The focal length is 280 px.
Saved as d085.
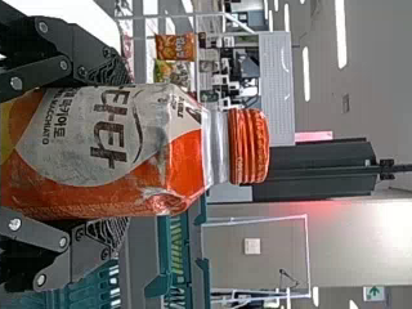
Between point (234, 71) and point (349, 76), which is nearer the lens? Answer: point (349, 76)
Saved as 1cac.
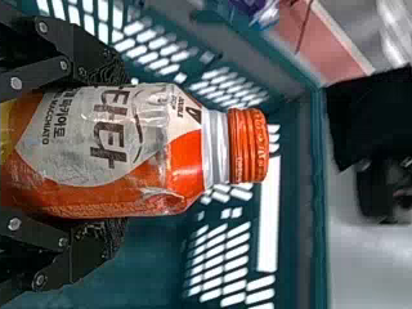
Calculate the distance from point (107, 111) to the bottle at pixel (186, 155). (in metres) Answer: around 0.04 m
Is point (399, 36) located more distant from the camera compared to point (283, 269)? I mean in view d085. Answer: yep
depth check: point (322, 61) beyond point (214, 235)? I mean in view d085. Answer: yep
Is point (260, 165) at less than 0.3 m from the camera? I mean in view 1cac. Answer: yep
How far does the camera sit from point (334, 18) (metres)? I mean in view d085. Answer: around 4.38 m
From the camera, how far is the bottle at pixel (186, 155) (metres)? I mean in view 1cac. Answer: around 0.13 m
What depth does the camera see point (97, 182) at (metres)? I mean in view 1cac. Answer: around 0.13 m
